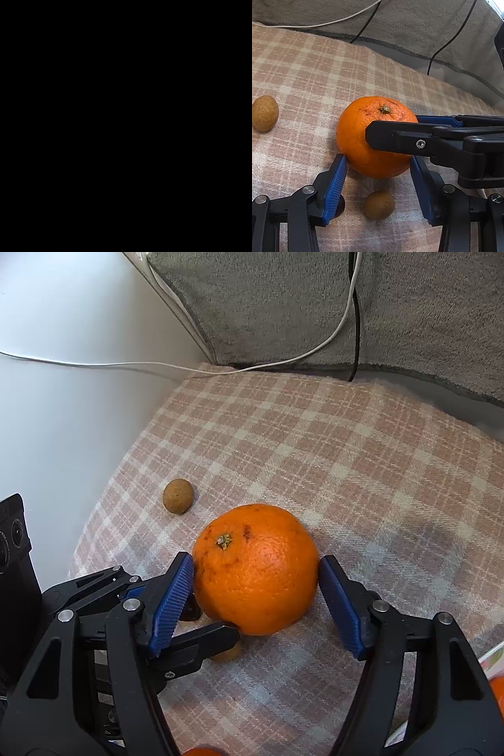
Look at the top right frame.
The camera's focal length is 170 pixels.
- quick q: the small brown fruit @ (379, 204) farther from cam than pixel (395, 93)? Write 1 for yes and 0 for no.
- 0
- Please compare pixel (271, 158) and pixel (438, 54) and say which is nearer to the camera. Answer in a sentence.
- Between pixel (271, 158) and pixel (438, 54), the lens is nearest to pixel (271, 158).
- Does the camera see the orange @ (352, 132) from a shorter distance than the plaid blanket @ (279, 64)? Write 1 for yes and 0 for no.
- 1
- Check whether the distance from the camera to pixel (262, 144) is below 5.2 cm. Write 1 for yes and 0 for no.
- 0
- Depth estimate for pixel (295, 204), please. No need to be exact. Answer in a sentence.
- The picture puts pixel (295, 204) at a depth of 7 cm.
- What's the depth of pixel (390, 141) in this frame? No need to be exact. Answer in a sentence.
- Measured from the camera, pixel (390, 141) is 10 cm away.
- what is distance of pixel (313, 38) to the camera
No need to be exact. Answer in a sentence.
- The distance between the lens and pixel (313, 38) is 21 cm.
